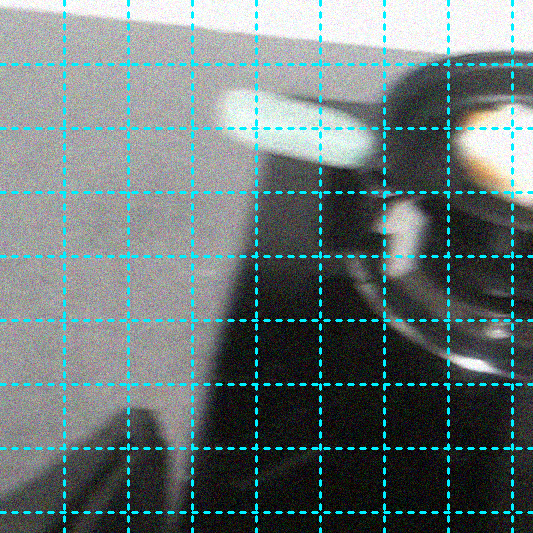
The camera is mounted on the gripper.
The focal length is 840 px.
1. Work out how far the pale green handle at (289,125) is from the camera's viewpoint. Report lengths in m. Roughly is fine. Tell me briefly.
Around 0.32 meters.
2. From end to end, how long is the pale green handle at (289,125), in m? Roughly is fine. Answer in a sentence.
It comes to about 0.07 meters.
